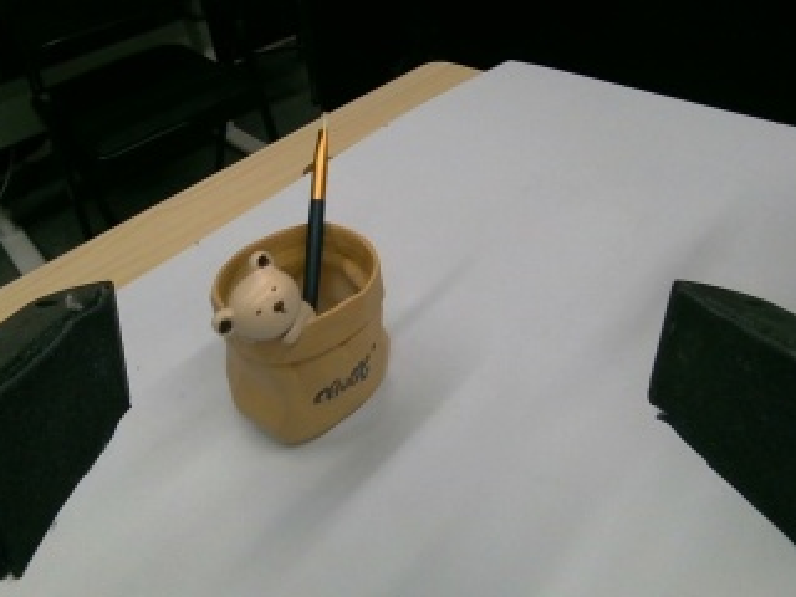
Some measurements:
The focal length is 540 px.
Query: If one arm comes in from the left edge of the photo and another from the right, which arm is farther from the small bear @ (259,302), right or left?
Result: right
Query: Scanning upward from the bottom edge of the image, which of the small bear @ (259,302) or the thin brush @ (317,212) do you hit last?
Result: the thin brush
